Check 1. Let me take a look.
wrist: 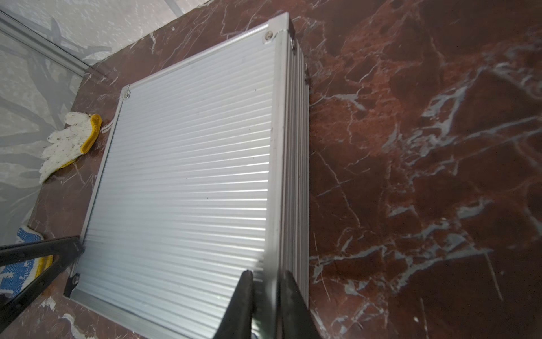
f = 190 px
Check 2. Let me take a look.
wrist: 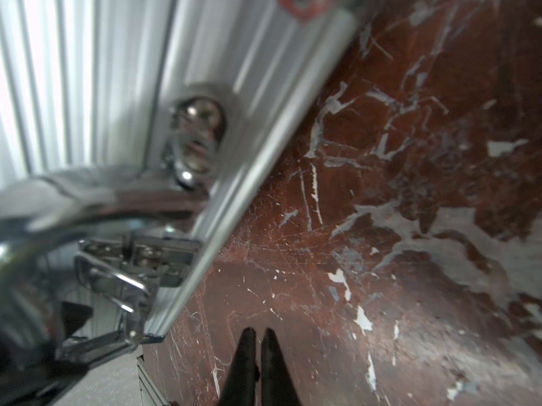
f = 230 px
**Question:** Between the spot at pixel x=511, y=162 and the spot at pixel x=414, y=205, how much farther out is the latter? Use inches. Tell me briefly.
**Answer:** Depth difference is 0.9 inches.

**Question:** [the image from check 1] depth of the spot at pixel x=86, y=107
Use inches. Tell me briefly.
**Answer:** That's 17.2 inches.

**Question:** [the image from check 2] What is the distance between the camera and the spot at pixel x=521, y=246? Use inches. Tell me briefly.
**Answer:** 3.5 inches.

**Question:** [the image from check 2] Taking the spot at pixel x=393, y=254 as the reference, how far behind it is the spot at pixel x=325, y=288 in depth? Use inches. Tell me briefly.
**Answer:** Roughly 1.2 inches farther from the camera.

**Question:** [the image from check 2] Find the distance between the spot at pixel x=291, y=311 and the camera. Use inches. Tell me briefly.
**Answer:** Maybe 6.8 inches.

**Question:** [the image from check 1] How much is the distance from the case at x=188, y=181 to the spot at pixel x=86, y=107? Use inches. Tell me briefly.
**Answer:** I'd say 19.2 inches.

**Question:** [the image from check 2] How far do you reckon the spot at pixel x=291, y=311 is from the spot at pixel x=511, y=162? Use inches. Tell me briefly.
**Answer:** About 5.5 inches.

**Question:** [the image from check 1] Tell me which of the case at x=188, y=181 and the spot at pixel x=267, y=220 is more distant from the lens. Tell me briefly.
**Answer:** The case at x=188, y=181 sits farther back.

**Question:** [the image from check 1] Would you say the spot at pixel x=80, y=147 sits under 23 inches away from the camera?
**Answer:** yep

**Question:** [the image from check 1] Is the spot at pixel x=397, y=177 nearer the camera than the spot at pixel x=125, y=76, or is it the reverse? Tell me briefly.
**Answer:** Going with the spot at pixel x=397, y=177.

